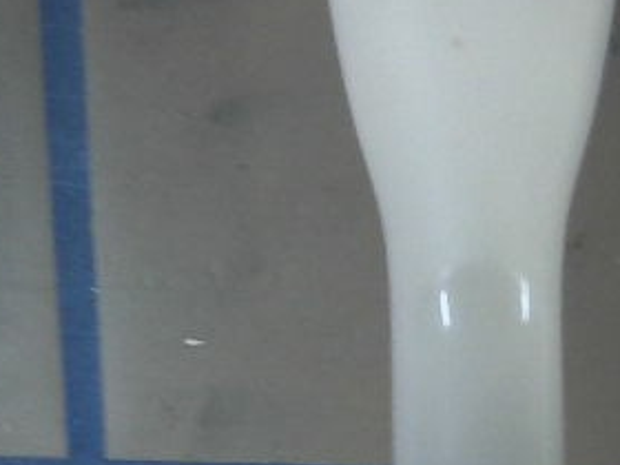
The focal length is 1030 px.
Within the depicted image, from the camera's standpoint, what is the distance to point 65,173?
25.4 centimetres

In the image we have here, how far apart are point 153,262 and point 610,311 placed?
0.374ft

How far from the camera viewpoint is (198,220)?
255mm

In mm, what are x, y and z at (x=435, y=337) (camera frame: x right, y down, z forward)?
(15, 13, 124)

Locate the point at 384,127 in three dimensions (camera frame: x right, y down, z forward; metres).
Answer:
(0.009, -0.013, 0.126)

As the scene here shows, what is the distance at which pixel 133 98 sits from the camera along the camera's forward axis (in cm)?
24.9

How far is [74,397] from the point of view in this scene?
0.877ft

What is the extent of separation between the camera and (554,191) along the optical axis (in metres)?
0.123

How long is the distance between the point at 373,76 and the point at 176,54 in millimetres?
129

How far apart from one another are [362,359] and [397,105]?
0.144 metres

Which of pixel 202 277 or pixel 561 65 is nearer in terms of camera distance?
pixel 561 65

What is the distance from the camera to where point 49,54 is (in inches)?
9.78

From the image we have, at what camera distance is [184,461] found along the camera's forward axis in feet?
0.883

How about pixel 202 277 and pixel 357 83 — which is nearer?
pixel 357 83

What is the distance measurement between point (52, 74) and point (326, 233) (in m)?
0.075

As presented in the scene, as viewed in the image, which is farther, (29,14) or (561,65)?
(29,14)

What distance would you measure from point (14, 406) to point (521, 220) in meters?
0.185

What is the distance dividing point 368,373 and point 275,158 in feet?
0.194

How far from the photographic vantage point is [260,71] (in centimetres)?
24.5

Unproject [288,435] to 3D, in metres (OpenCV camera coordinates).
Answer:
(-0.005, 0.052, 0.265)

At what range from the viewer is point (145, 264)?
258 millimetres
